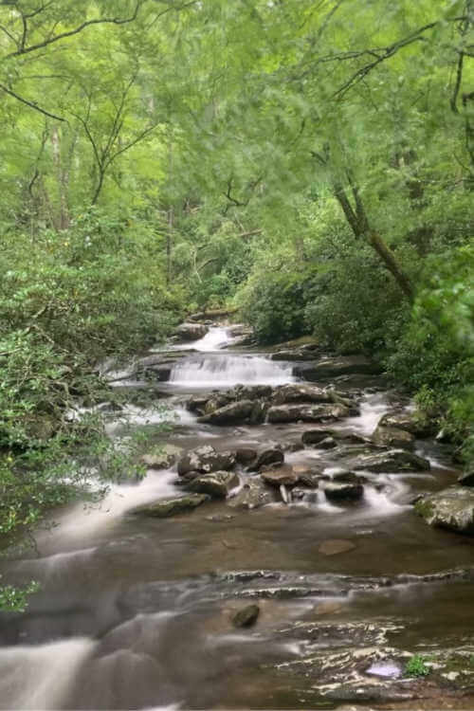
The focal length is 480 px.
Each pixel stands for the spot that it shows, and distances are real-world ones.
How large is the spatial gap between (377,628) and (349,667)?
0.64 metres

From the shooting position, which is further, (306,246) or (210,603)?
(306,246)

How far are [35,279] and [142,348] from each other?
3203 millimetres

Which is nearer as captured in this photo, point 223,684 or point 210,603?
point 223,684

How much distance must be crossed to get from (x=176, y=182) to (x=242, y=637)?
4.12m

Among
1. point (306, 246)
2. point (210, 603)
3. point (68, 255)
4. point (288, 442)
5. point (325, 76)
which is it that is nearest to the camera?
point (325, 76)

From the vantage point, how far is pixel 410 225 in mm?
7645

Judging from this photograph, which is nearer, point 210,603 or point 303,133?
point 303,133

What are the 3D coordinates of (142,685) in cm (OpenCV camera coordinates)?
(-76, 267, 389)

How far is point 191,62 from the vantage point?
383 centimetres

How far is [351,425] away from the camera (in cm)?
1066

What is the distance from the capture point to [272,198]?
3.52 m

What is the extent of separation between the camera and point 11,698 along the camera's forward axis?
399 centimetres

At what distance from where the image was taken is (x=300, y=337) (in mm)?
19766

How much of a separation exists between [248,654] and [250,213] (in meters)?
3.79

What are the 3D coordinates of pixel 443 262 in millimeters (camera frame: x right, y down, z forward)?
(999, -452, 2328)

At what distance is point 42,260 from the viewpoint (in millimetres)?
5762

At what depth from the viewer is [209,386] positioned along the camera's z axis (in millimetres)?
15289

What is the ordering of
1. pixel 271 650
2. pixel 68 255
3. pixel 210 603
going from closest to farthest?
pixel 271 650 < pixel 210 603 < pixel 68 255

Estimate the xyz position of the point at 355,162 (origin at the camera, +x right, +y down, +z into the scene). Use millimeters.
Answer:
(1064, -1738, 4332)

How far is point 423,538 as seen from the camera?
5895mm

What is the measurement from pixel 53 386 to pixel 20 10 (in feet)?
14.2

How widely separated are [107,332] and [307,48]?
13.1 feet
